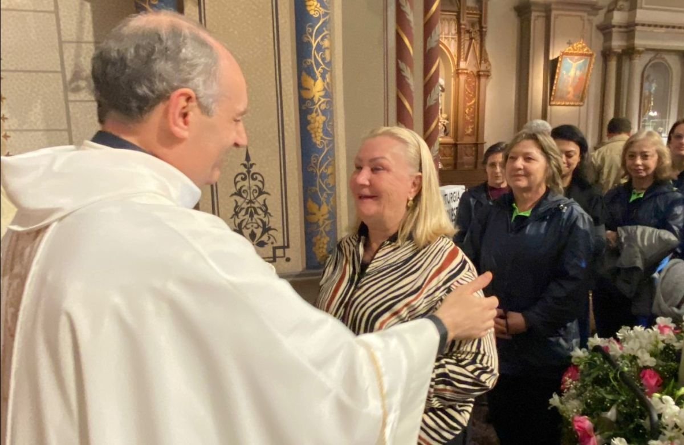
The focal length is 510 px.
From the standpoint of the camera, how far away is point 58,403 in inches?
35.1

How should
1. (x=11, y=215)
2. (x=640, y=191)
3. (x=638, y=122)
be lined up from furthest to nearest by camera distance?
(x=638, y=122) > (x=640, y=191) > (x=11, y=215)

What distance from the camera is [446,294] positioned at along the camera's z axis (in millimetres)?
1463

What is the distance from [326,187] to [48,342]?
1.81 metres

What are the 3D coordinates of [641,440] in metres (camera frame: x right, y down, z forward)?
(0.74, 0.54, 1.26)

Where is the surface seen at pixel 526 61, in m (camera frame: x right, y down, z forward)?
(3.16, -2.75, 8.82)

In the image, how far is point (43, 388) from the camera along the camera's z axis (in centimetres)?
89

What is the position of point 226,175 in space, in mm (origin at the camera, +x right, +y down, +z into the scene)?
(-542, -221, 2412)

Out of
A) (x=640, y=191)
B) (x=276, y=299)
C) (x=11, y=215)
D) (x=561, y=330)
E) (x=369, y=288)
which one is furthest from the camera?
(x=640, y=191)

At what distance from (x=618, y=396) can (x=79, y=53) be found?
2.41m

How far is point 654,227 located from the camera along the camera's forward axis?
2836 mm

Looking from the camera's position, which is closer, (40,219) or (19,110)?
(40,219)

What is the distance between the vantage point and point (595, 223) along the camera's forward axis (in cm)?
293

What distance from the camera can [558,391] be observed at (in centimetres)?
213

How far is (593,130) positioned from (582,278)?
8.47 m

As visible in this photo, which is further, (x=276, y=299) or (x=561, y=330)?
(x=561, y=330)

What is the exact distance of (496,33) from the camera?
8.78 metres

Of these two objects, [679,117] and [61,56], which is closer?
[61,56]

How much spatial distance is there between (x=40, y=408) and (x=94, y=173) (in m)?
0.43

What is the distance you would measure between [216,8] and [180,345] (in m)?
1.82

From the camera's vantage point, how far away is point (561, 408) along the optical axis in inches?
61.5

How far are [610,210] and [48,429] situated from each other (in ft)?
10.3

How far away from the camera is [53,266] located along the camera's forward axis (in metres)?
0.89
